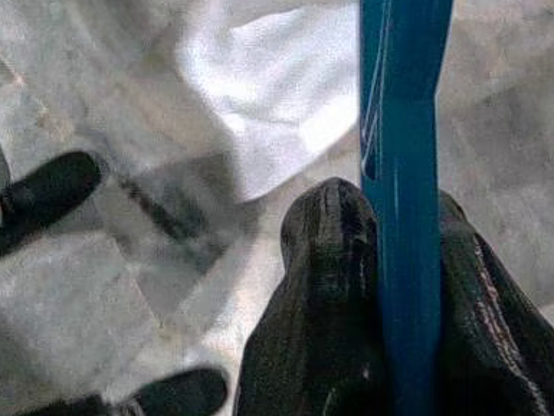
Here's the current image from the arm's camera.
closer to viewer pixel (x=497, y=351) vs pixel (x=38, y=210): Pixel (x=497, y=351)
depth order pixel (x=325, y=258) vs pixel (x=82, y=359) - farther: Pixel (x=82, y=359)
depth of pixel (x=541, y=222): 0.767 m
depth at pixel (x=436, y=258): 0.063 m
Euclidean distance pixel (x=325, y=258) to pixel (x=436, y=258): 0.014 m
